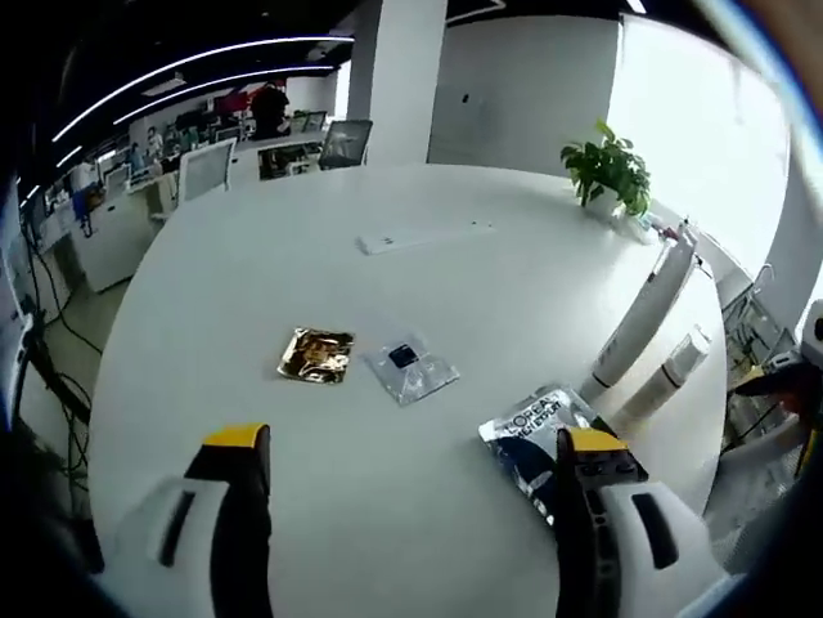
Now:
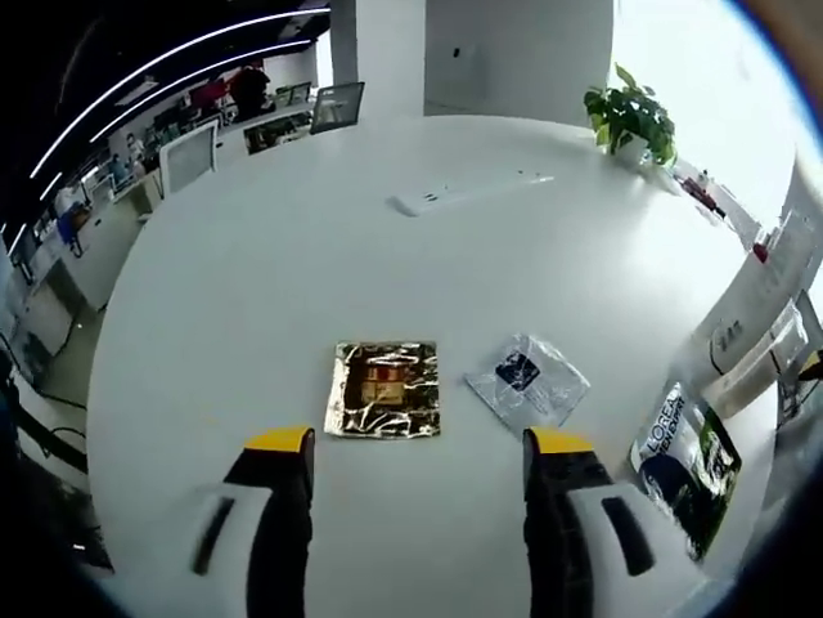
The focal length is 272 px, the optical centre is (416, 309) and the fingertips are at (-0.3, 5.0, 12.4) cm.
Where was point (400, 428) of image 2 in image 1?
[317, 376]
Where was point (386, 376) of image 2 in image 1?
[320, 348]
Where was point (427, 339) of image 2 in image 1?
[351, 331]
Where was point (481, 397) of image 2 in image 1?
[374, 368]
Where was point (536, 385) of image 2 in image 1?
[413, 367]
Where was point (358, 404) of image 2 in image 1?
[300, 362]
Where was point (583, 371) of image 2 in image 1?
[460, 367]
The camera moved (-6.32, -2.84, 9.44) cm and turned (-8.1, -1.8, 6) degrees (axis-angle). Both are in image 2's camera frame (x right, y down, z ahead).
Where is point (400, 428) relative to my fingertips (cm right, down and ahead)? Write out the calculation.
In image 1: (317, 376)
Lens distortion: small
Without the rotation = (317, 376) rotated by (8.1, 1.8, -6) degrees = (334, 345)
Shift in y = 345 - 428 = -83 px
Pixels from centre = 345 - 309 = 36 px
Depth = (focal length · move down - pixels from centre · move ahead) / shift = (272 · (-2.84) - 36 · 9.44) / (-83) = (-772.48 - 339.84) / (-83) = -1112.32 / (-83) = 13.4 cm
Right of the camera ≈ -0.8 cm
Down from the camera ≈ 6.3 cm
Offset = (right, down, depth) - fingertips = (-0.8, 6.3, 13.4) - (-0.3, 5.0, 12.4) = (-0.5, 1.3, 1.0) cm
Would the fingertips close on that exact spot? maybe
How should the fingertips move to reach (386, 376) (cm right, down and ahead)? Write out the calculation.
In image 1: (320, 348)
Lens distortion: small
Without the rotation = (320, 348) rotated by (8.1, 1.8, -6) degrees = (333, 318)
Shift in y = 318 - 376 = -58 px
Pixels from centre = 318 - 309 = 9 px
Depth = (focal length · move down - pixels from centre · move ahead) / shift = (272 · (-2.84) - 9 · 9.44) / (-58) = (-772.48 - 84.96) / (-58) = -857.44 / (-58) = 14.8 cm
Right of the camera ≈ -1.7 cm
Down from the camera ≈ 3.8 cm
Offset = (right, down, depth) - fingertips = (-1.7, 3.8, 14.8) - (-0.3, 5.0, 12.4) = (-1.4, -1.2, 2.4) cm
Would the fingertips close on that exact spot? no
